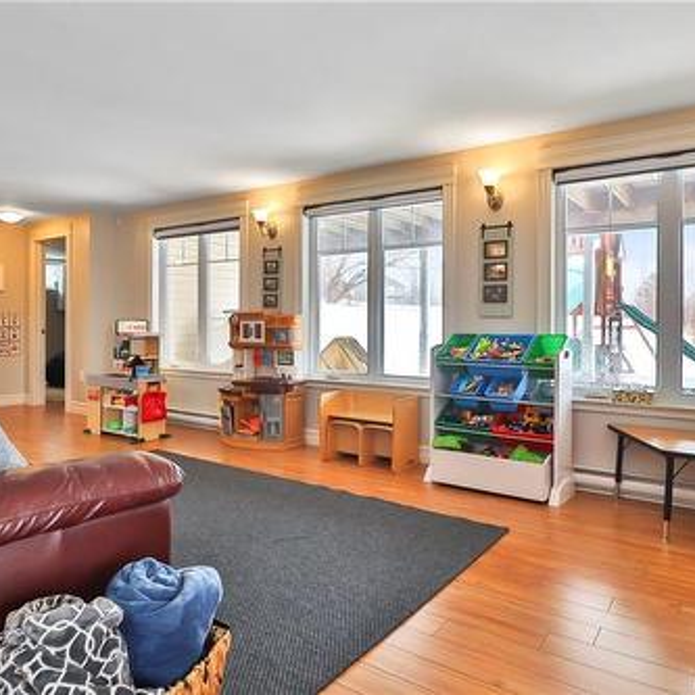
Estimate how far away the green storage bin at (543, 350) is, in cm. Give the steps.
Edges: (526, 351), (569, 351)
Real span ≈ 29.3 cm
Span in the image = 569 − 526 = 43 px
Focal length ≈ 550 px
Distance = focal length × real span ÷ span in the image = 550 × 29.3 ÷ 43 = 374.8 cm
